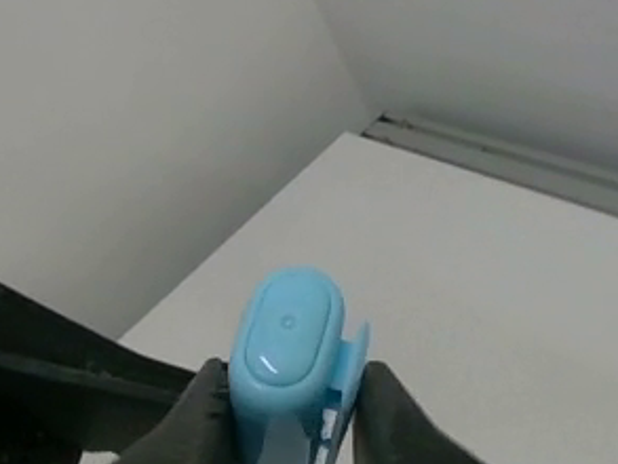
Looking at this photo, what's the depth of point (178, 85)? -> Around 85.3 cm
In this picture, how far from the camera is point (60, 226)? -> Around 82.6 cm
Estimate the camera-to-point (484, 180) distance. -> Around 72.0 cm
